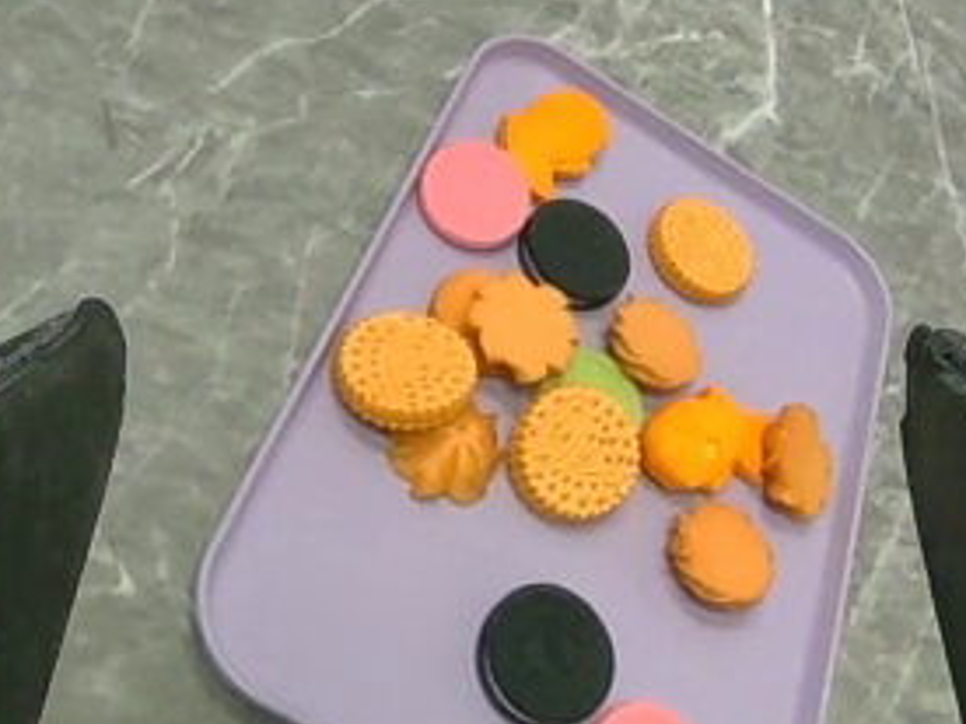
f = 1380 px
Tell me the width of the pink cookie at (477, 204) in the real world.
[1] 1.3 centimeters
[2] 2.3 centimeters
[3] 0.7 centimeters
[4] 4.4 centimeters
4
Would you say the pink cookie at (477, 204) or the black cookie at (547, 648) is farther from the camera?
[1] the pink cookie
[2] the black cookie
1
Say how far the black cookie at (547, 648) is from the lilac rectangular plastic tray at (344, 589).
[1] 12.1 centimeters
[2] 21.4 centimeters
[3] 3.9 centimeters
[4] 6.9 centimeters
4
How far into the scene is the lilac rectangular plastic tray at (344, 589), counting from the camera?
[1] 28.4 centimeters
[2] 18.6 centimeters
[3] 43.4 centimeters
3
